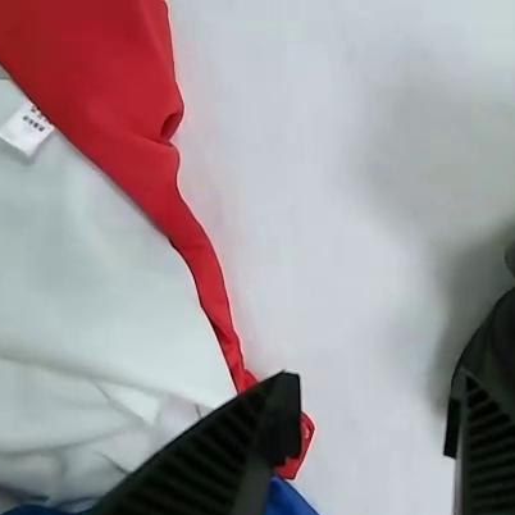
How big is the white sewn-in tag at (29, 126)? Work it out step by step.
Physical size ≈ 1.5 cm
Edge pixels: (12, 145), (42, 114)
Apparent size = sqrt((42 - 12)^2 + (145 - 114)^2) = 43 px
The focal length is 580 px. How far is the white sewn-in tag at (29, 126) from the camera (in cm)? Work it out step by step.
Depth = focal length * physical size / apparent size = 580 * 1.5 / 43 = 20.2 cm
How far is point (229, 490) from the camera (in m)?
0.095
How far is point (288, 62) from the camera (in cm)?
22.2
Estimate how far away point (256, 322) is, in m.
0.241
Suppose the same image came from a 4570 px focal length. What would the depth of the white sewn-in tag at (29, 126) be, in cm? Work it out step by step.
Depth = focal length * physical size / apparent size = 4570 * 1.5 / 43 = 159.4 cm
